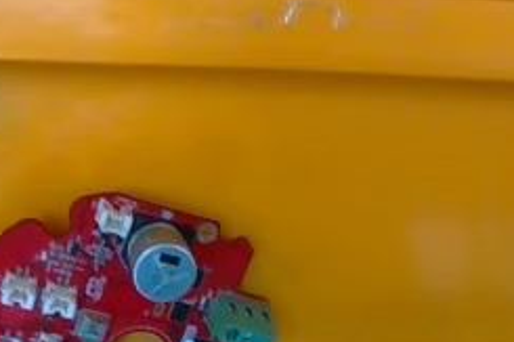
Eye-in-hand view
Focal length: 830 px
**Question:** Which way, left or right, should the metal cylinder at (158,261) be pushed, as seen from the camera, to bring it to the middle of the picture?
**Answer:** right

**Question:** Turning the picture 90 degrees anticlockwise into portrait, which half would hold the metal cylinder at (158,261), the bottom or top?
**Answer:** bottom

